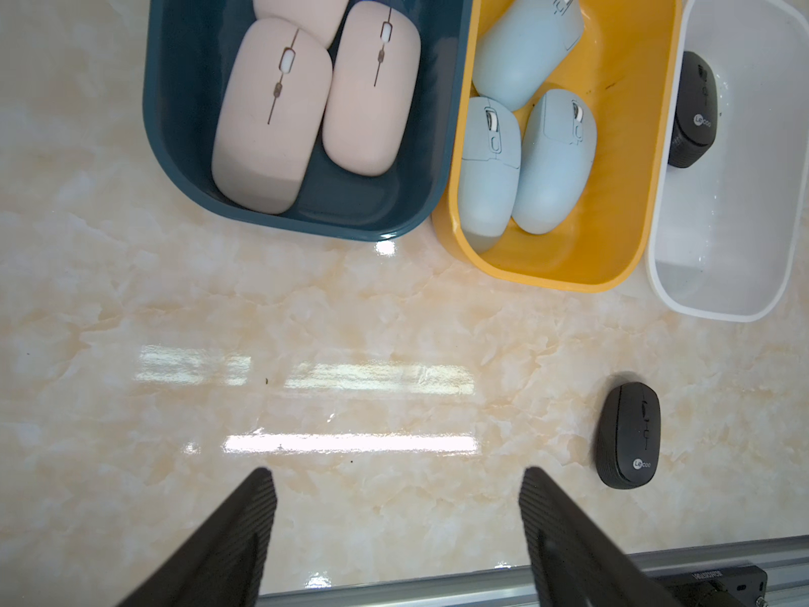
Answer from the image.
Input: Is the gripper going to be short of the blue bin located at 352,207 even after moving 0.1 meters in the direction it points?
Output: Yep
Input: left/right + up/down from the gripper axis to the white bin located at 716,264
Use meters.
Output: Move 0.321 meters right and 0.040 meters down.
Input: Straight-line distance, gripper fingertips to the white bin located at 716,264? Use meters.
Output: Estimated at 0.415 meters.
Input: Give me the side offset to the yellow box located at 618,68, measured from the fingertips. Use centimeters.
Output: Approximately 18.5 centimeters right.
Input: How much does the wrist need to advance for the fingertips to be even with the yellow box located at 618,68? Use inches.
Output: Around 10.8 inches to go.
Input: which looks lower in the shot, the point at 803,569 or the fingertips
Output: In the shot, the point at 803,569 appears lower than the fingertips.
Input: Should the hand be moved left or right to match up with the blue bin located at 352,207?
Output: From what I can see, left.
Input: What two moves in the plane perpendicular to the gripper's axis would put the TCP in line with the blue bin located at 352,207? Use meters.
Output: Move the gripper 0.037 meters left and 0.028 meters up.
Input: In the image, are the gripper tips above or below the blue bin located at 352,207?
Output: The gripper tips appear below the blue bin located at 352,207 in the image.
